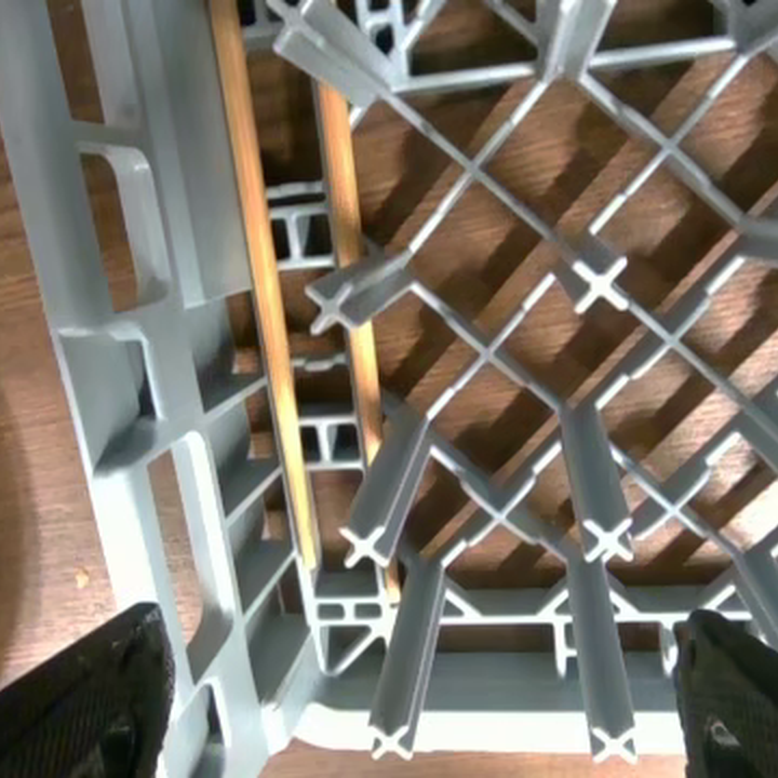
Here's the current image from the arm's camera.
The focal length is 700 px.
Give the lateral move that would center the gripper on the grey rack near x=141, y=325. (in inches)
Left: 2.5 inches.
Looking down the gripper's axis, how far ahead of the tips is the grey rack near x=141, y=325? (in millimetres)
79 millimetres.
